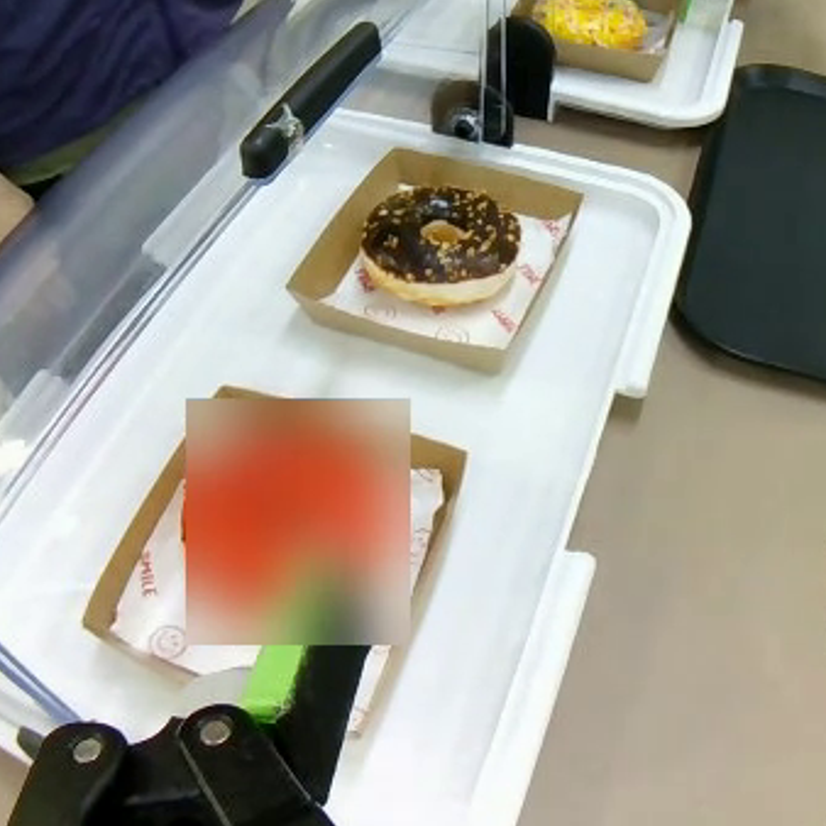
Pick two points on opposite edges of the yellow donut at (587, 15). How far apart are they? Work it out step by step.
True size ≈ 9.4 cm
Opposite edges: (533, 9), (645, 23)
Size in the image = √((645 − 533)² + (23 − 9)²) = 113 px
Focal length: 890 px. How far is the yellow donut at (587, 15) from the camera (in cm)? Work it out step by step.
Distance = focal length × true size ÷ size in the image = 890 × 9.4 ÷ 113 = 74.0 cm
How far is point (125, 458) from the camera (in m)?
0.421
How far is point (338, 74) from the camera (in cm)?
31.7
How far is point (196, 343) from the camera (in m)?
0.477
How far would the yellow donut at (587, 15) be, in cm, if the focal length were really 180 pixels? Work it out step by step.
Distance = focal length × true size ÷ size in the image = 180 × 9.4 ÷ 113 = 15.0 cm
